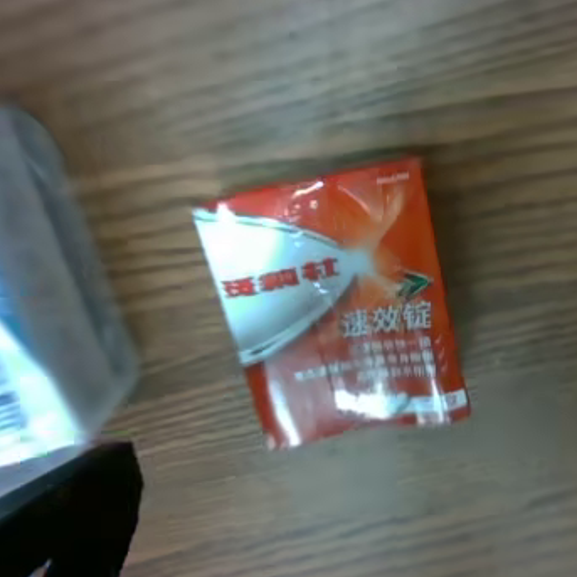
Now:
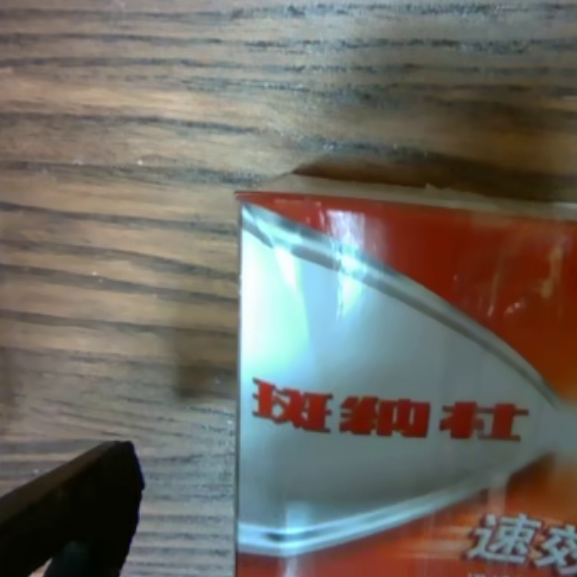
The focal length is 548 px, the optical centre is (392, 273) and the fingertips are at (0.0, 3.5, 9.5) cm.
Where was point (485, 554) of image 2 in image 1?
[351, 334]
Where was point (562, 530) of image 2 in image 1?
[377, 310]
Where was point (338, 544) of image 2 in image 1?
[284, 346]
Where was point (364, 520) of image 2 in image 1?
[289, 331]
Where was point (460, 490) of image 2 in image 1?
[325, 305]
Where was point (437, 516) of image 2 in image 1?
[321, 320]
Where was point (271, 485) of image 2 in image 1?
[244, 327]
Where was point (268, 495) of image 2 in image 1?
[244, 333]
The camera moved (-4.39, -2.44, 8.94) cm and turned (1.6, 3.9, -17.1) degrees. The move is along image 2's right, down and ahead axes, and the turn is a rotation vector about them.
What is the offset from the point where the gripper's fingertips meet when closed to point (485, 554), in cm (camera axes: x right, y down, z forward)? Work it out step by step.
Match in image 1: (351, 334)
Lens distortion: small
Without the rotation = (351, 334) rotated by (-1.6, -3.9, 17.1) degrees = (295, 329)
Disparity in y = 329 - 554 = -225 px
Pixels from centre = 329 - 273 = 56 px
Depth = (focal length × move down - pixels from centre × move ahead) / disparity = (548 × (-2.44) - 56 × 8.94) / (-225) = (-1337.12 - 500.64) / (-225) = -1837.76 / (-225) = 8.2 cm
Right of the camera = (x - centre x) × depth / focal length = (485 - 392) × 8.2 / 548 = 1.4 cm
Down from the camera = (y - centre y) × depth / focal length = (554 - 273) × 8.2 / 548 = 4.2 cm
Offset = (right, down, depth) - fingertips = (1.4, 4.2, 8.2) - (0.0, 3.5, 9.5) = (1.4, 0.7, -1.3) cm
If I closed now, would that point be between the fingertips? yes
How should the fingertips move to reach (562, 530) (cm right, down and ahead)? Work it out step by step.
Match in image 1: (377, 310)
Lens distortion: small
Without the rotation = (377, 310) rotated by (-1.6, -3.9, 17.1) degrees = (327, 314)
Disparity in x = 327 - 562 = -235 px
Pixels from centre = 327 - 392 = -65 px
Depth = (focal length × move right - pixels from centre × move ahead) / disparity = (548 × (-4.39) - (-65) × 8.94) / (-235) = (-2405.72 - (-581.1)) / (-235) = -1824.62 / (-235) = 7.8 cm
Right of the camera = (x - centre x) × depth / focal length = (562 - 392) × 7.8 / 548 = 2.4 cm
Down from the camera = (y - centre y) × depth / focal length = (530 - 273) × 7.8 / 548 = 3.7 cm
Offset = (right, down, depth) - fingertips = (2.4, 3.7, 7.8) - (0.0, 3.5, 9.5) = (2.4, 0.2, -1.7) cm
If I closed now, would that point be between the fingertips? maybe
